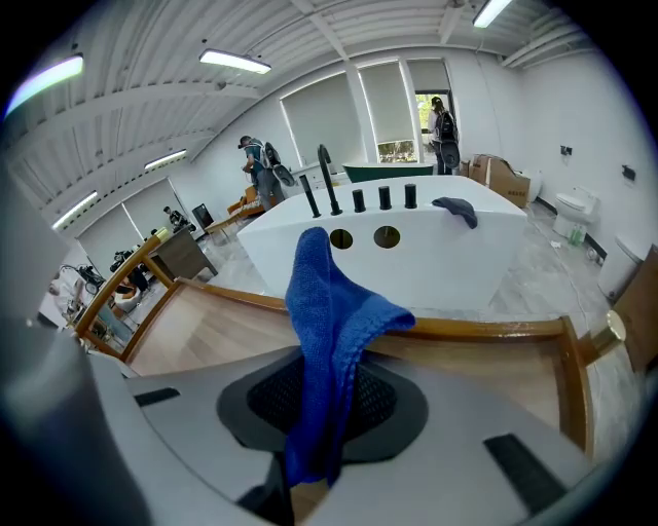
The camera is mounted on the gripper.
The photo places point column 348, row 133 at a depth of 256 centimeters.
The distance of point column 253, row 308 from point column 199, row 232 is about 584 centimeters.
Of point column 430, row 300 and point column 313, row 346, the one with the larger depth is point column 430, row 300.
In this image, the depth of point column 253, row 308 is roughly 18 centimeters.
